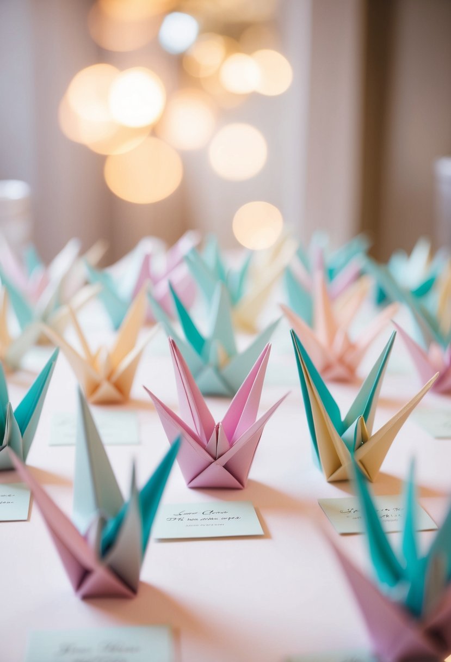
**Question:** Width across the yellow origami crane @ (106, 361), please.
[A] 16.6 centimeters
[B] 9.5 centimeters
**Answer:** B

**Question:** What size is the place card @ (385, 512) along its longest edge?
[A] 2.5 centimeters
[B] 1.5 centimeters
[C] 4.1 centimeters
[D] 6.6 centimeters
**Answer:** D

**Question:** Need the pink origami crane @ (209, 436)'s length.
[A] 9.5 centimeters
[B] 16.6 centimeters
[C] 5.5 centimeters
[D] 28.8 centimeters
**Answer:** A

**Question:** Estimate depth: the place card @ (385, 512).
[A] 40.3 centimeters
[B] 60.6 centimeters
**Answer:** B

